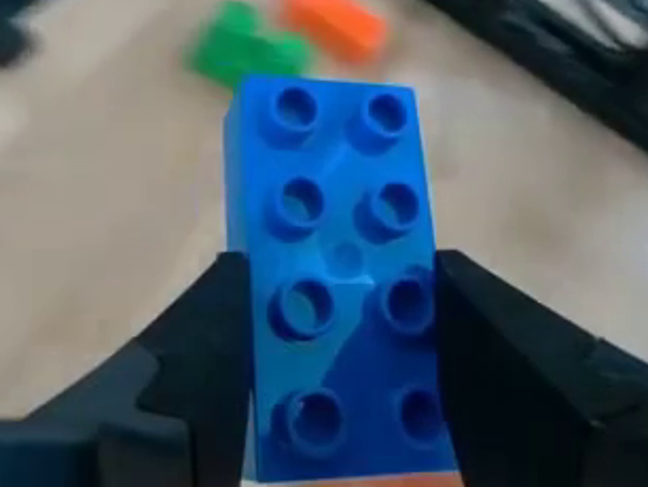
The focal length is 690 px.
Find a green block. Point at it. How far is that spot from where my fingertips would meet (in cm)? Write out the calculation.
Where the fingertips would meet: at (336, 279), depth: about 10.9 cm
Green block: at (240, 49), depth: about 36.1 cm
Forward = object depth - fingertip depth = 36.1 - 10.9 = 25.2 cm
Right of the fingertips: about -2.6 cm
Down from the fingertips: about -7.8 cm
Total distance = sqrt(forward^2 + right^2 + down^2) = sqrt(25.2^2 + (-2.6)^2 + (-7.8)^2) = 26.5 cm
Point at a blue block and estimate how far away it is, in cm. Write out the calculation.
Pixel: (325, 176)
Edges: (317, 82), (352, 474)
Span in pixels = sqrt((352 - 317)^2 + (474 - 82)^2) = 394 px
True span: about 5.8 cm
Depth = focal length * true span / span in pixels = 690 * 5.8 / 394 = 10.2 cm
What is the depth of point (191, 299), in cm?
8.5
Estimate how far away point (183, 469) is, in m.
0.058
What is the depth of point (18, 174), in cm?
29.7
